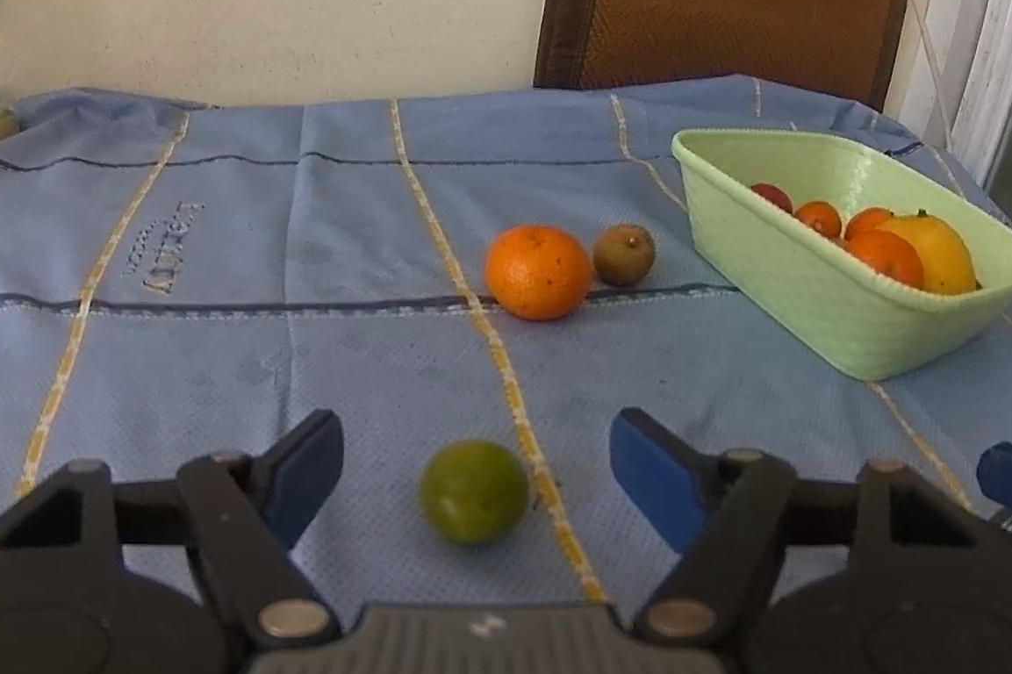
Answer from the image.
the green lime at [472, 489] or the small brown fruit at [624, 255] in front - the green lime
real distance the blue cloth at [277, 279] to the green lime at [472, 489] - 14.2 cm
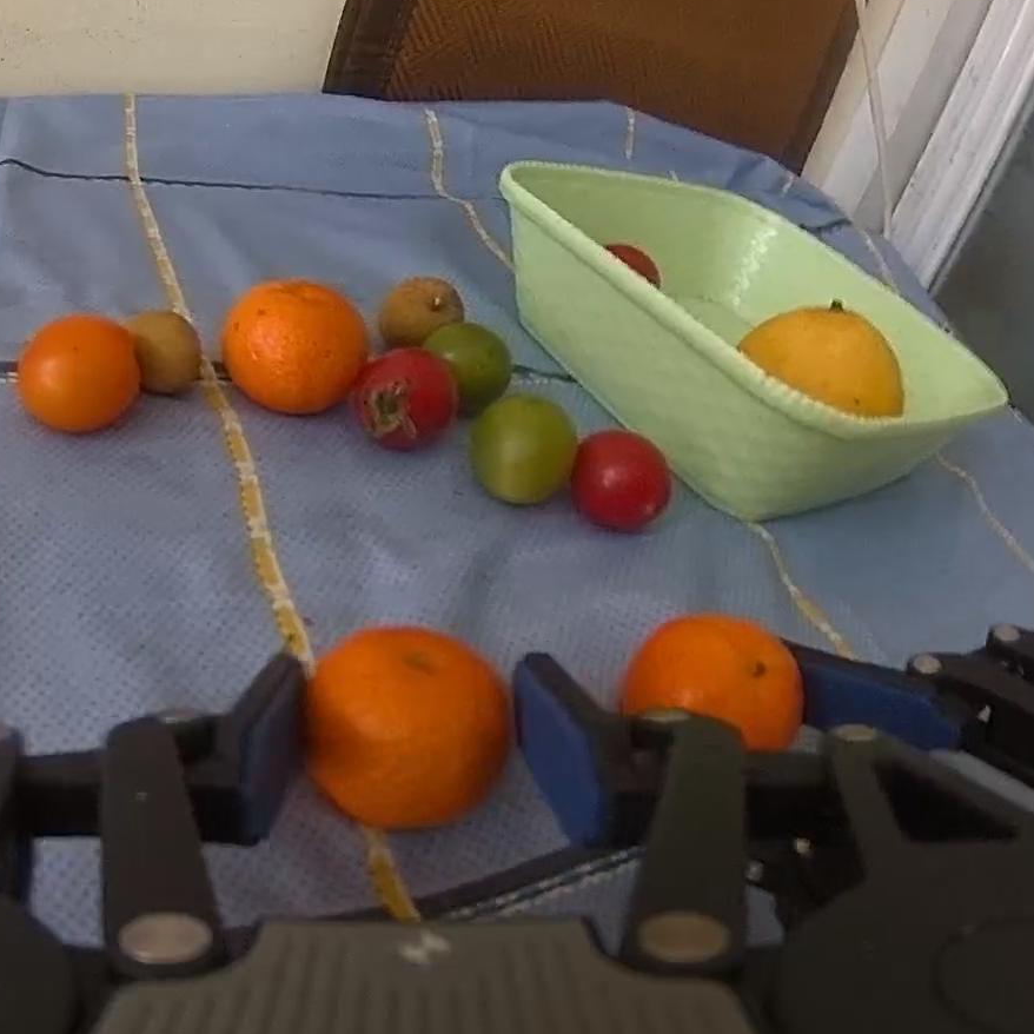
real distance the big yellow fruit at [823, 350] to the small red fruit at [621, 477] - 8.7 cm
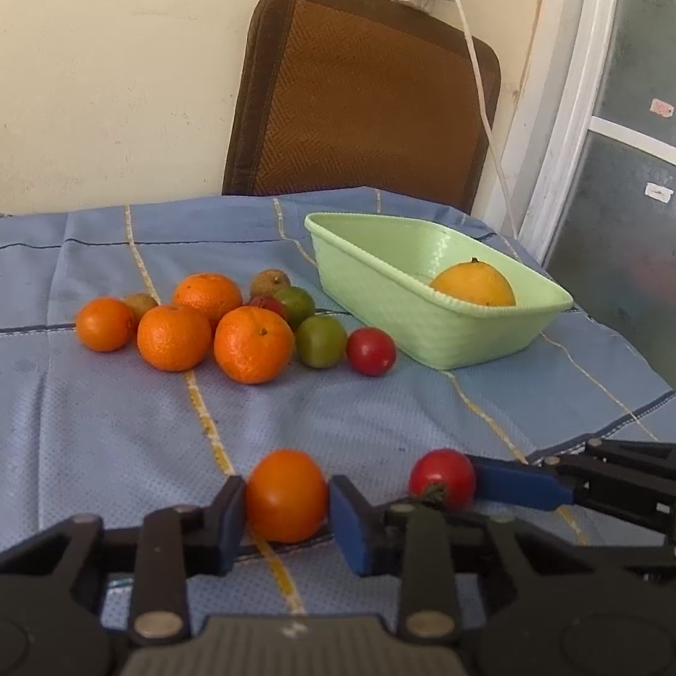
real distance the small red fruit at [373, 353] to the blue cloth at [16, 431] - 18.1 cm
